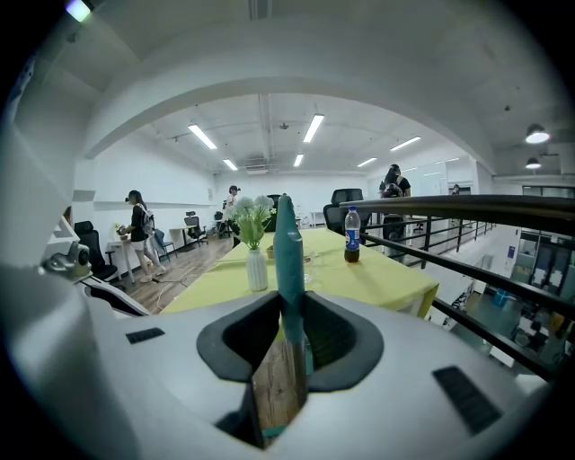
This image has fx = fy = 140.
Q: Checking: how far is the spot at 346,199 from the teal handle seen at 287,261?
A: Close to 134.7 cm.
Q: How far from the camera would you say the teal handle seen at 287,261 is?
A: I'd say 9.6 cm.
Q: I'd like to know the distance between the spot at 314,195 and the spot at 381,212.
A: ~494.8 cm
